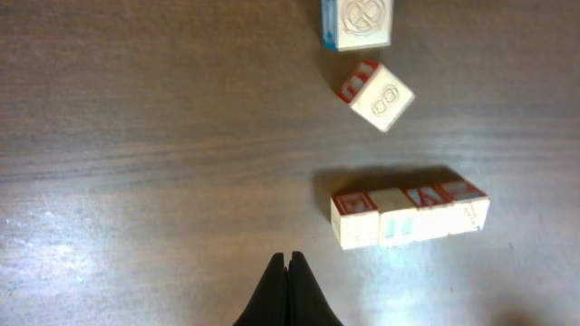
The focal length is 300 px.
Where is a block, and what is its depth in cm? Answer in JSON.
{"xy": [373, 91], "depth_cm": 17.4}
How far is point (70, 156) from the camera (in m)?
0.194
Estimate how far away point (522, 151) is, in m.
0.249
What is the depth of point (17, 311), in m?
0.244
